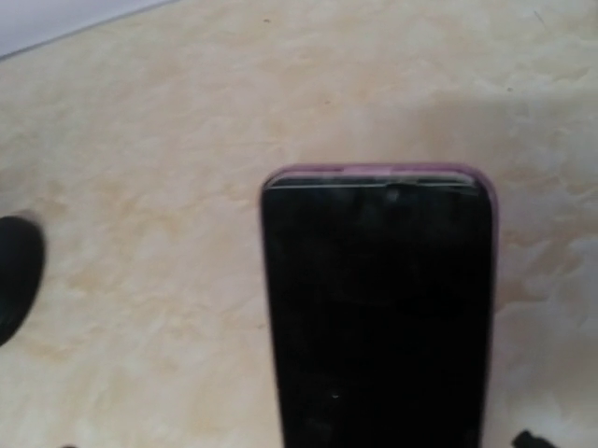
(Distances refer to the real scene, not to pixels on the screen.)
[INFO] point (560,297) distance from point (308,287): 0.124 meters
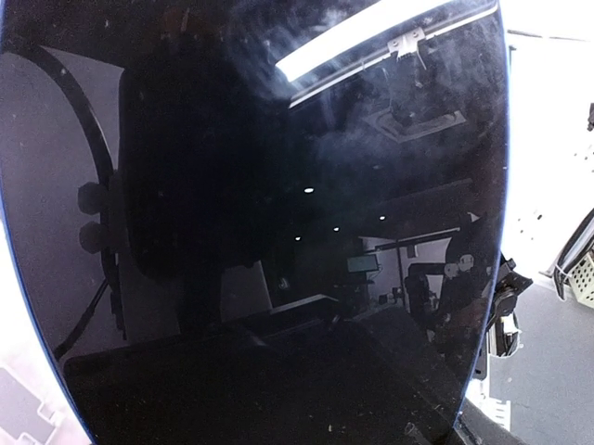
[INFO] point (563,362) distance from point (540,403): 0.111 meters
